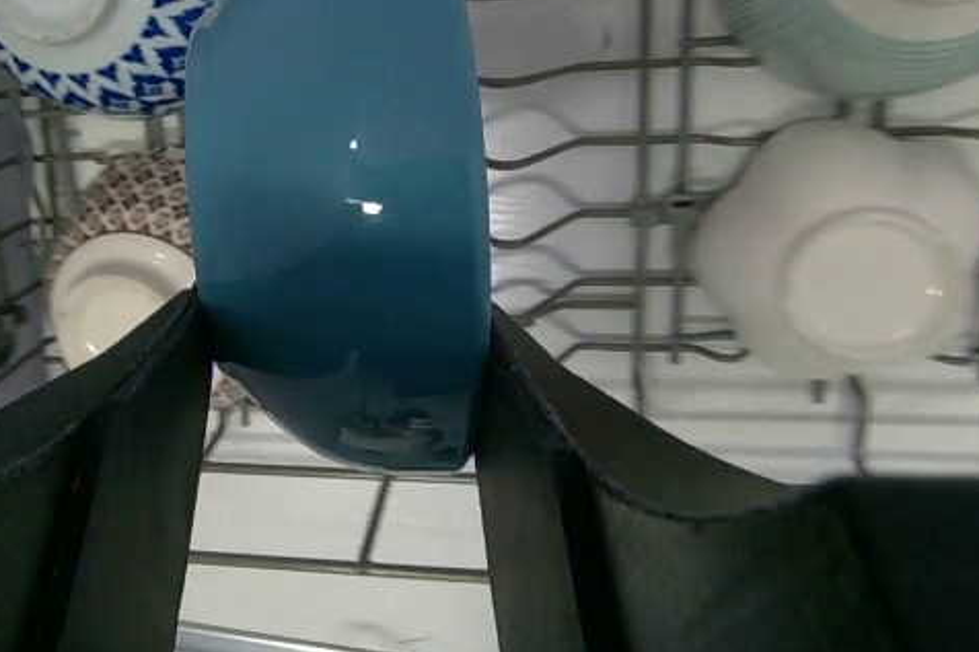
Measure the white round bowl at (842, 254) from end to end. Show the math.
True span ≈ 8.9 cm
Edges: (816, 376), (863, 127)
Span in pixels = √((863 - 816)² + (376 - 127)²) = 253 px
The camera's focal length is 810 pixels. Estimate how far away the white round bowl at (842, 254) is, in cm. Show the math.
Depth = focal length × true span / span in pixels = 810 × 8.9 / 253 = 28.5 cm
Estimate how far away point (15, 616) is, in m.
0.065
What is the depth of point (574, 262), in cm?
33.1
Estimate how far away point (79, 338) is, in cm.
29.7
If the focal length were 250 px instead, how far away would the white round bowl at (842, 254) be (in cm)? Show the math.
Depth = focal length × true span / span in pixels = 250 × 8.9 / 253 = 8.8 cm
